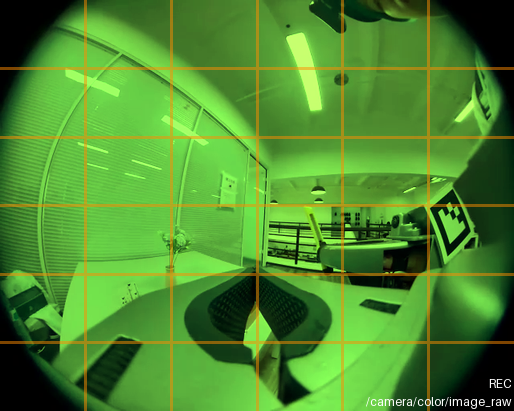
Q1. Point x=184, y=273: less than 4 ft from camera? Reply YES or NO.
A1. YES

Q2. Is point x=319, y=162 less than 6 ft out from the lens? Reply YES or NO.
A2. NO

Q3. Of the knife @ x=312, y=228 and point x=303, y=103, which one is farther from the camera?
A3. point x=303, y=103

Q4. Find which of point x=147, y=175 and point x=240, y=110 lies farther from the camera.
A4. point x=240, y=110

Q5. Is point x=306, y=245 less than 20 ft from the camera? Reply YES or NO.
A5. YES

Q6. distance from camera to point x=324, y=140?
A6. 8.5 ft

